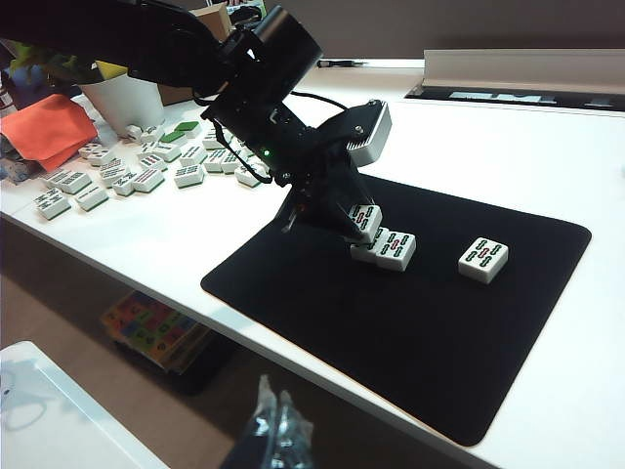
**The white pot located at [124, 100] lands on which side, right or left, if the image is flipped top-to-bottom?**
Left

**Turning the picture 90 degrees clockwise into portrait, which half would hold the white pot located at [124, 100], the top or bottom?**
Top

